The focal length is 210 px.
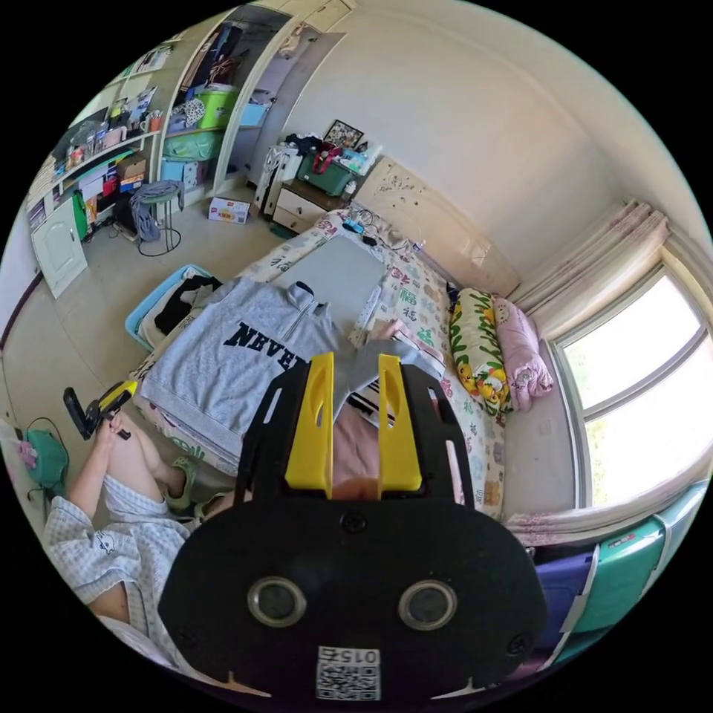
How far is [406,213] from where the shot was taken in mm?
2260

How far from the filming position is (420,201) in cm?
211.6

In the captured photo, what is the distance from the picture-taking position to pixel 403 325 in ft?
3.711

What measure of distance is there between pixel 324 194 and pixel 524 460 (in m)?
3.466

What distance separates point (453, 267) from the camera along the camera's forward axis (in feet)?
8.453

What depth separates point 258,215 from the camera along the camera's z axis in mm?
2228

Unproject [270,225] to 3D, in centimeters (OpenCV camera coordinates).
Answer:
(-116.9, -176.9, 225.3)

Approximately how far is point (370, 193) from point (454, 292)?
5.493ft

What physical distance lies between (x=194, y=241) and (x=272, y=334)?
1.922 m

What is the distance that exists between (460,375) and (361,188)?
2.534m

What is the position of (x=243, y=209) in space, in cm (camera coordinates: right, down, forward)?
(-142.7, -186.4, 193.1)

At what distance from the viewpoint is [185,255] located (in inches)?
59.45

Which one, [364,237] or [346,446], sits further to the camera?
[364,237]

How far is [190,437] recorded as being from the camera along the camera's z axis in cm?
51.6

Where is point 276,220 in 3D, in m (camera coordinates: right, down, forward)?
(-1.052, -1.762, 2.168)

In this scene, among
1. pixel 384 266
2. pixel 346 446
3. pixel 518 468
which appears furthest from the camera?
pixel 384 266

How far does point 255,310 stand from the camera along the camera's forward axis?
0.973 metres

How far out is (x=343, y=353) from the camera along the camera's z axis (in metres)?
1.149

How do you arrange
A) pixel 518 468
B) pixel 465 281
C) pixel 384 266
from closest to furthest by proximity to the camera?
pixel 518 468 < pixel 384 266 < pixel 465 281

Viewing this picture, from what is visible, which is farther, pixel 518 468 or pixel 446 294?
pixel 446 294

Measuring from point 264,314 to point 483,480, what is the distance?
1796 mm

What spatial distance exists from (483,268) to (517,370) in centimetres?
183.3

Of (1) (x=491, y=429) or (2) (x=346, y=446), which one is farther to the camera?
(1) (x=491, y=429)
